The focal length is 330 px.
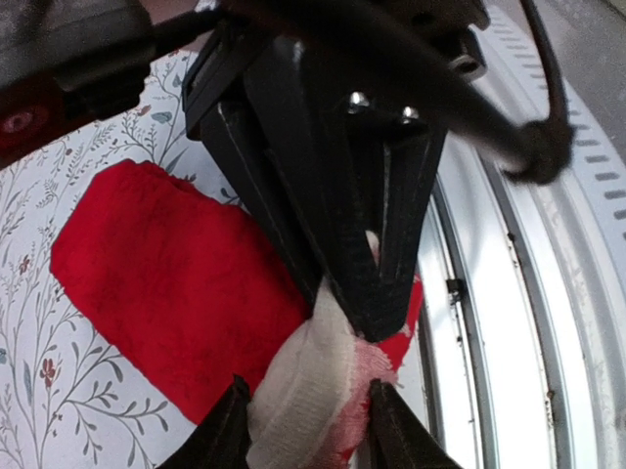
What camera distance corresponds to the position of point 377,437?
7.8 cm

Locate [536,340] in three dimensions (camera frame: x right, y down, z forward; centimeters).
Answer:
(8.2, 4.0, 9.7)

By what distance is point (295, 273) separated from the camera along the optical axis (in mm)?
95

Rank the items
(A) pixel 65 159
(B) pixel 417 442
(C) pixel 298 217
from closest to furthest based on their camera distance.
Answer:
(B) pixel 417 442, (C) pixel 298 217, (A) pixel 65 159

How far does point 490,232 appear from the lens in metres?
0.122

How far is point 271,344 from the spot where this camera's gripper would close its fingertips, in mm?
23

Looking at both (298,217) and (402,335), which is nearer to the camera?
(298,217)

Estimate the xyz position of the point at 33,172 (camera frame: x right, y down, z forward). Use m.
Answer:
(-0.249, -0.052, 0.226)

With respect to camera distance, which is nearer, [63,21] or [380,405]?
[63,21]

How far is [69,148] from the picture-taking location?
0.226 metres

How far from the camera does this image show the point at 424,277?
4.70 inches

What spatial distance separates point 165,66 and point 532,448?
1.114ft

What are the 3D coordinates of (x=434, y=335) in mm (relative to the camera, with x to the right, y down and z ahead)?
(44, 37, 108)

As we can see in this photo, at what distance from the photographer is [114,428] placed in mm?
111

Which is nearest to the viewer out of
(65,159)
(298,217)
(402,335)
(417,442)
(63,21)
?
(63,21)

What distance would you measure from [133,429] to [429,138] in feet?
0.516

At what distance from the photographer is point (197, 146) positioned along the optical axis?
0.594 ft

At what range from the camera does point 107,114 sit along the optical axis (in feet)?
0.220

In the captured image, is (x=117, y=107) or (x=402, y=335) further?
(x=402, y=335)

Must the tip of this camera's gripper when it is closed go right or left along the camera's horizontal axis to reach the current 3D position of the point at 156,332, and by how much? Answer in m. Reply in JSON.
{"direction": "left", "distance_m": 0.060}

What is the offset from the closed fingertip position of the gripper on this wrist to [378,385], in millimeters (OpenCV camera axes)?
(18, -10, -12)

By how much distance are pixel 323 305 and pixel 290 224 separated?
24 millimetres

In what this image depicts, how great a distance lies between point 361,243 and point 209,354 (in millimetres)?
68

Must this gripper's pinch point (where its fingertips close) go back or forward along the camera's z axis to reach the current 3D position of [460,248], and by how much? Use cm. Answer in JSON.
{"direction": "forward", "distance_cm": 2.8}

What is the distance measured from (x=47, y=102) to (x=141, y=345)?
0.102m

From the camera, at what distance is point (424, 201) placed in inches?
3.62
